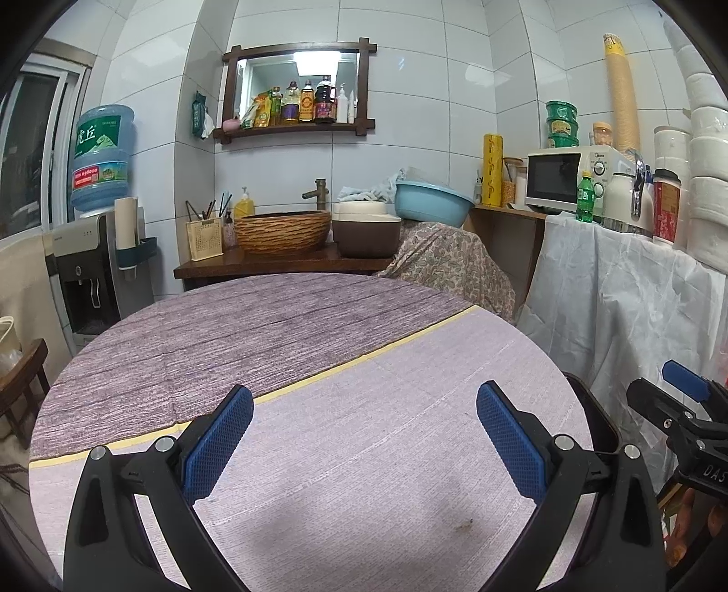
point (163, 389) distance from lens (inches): 10.5
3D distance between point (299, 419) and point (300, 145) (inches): 49.9
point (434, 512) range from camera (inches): 6.4
